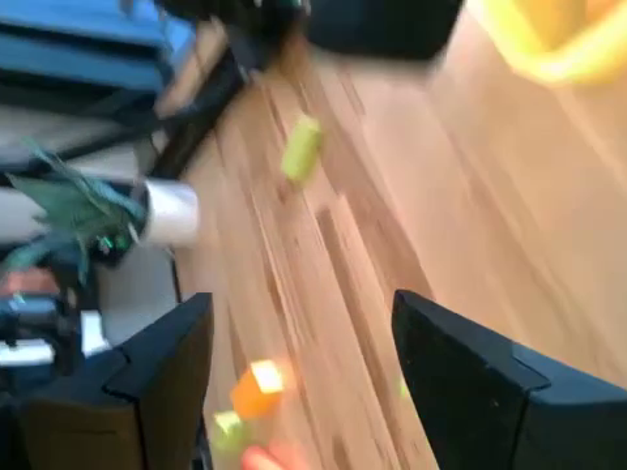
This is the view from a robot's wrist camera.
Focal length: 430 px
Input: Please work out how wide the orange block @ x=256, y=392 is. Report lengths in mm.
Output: Something like 48mm.
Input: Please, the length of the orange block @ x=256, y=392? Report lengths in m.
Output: close to 0.068m
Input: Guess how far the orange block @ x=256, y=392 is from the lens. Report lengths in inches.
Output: It's about 17.7in away.
